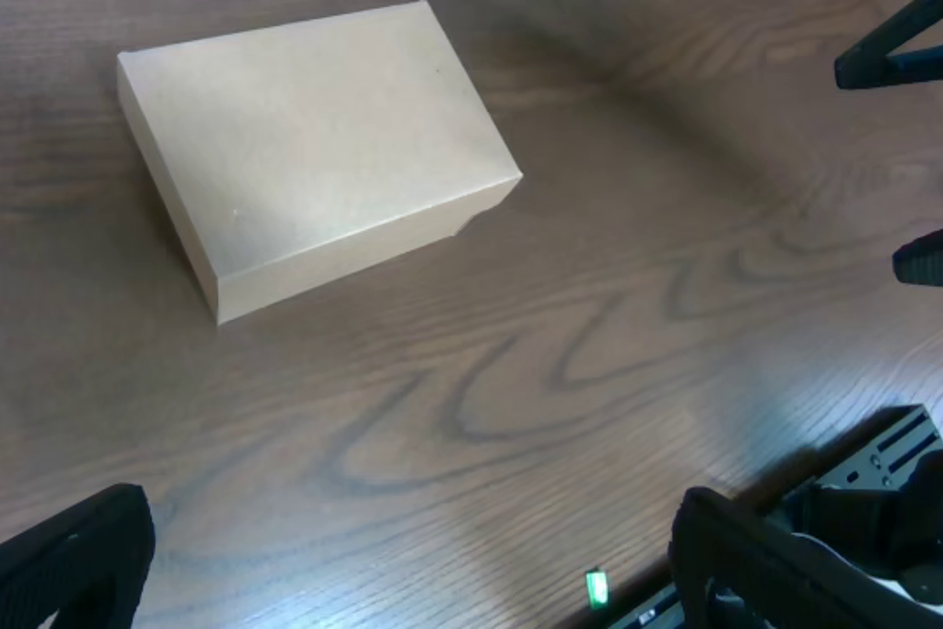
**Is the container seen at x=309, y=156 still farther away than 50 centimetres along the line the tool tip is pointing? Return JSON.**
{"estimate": false}

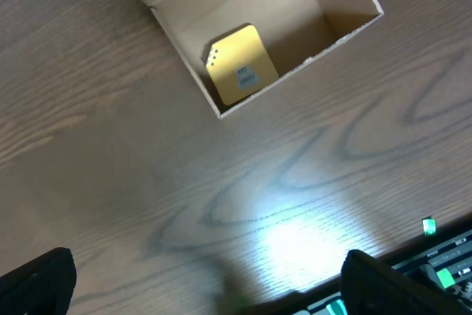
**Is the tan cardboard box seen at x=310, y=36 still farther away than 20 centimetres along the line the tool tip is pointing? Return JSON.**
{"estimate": true}

